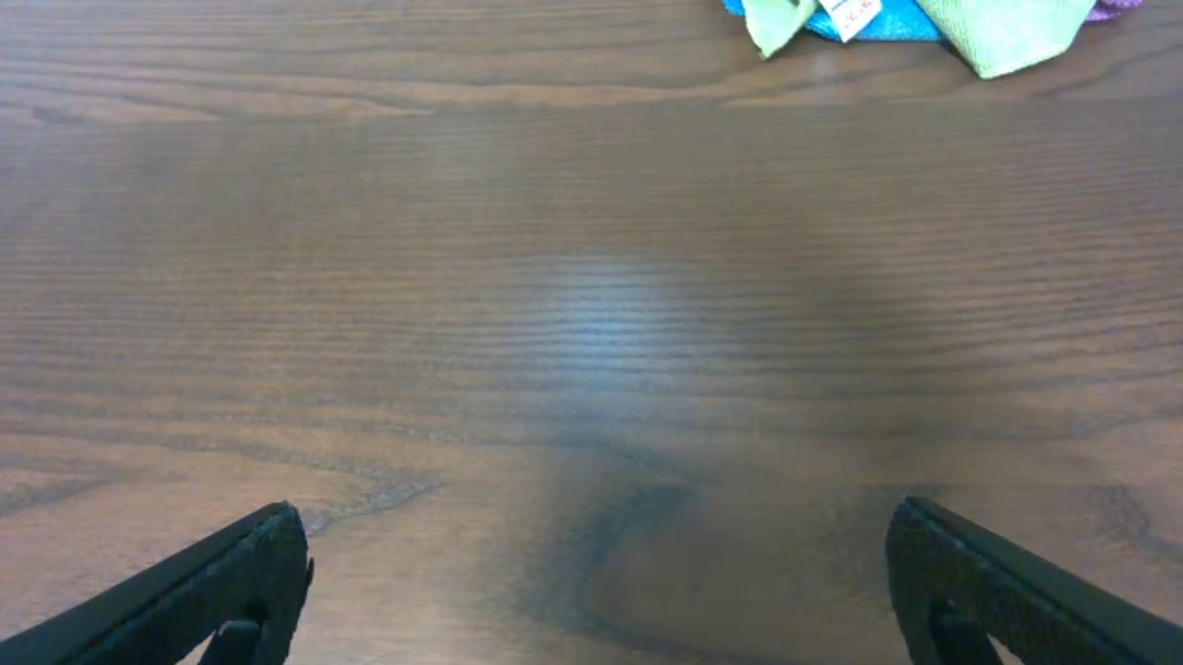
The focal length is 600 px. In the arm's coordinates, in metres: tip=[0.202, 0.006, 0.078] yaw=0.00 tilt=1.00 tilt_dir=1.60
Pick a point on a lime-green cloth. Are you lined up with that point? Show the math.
Lime-green cloth: pixel (1008, 34)
Going straight down, the gripper lands at: (602, 621)
Offset right in the image ≈ 0.185 m
Offset up in the image ≈ 0.235 m
Image right, in the arm's axes = (cos(yaw), sin(yaw)) = (cos(0.00), sin(0.00)) = (1.000, 0.000)
Image up, in the arm's axes = (-sin(yaw), cos(yaw)) = (0.000, 1.000)
Move = offset right · image right + offset up · image up = 0.185 · (1.000, 0.000) + 0.235 · (0.000, 1.000) = (0.185, 0.235) m
New position = tip + move = (0.202, 0.006) + (0.185, 0.235) = (0.387, 0.241) m
Distance to move = √(0.185² + 0.235²) = 0.299 m
Lined up (within 0.02 m)? 0.299 ≥ 0.02, so no
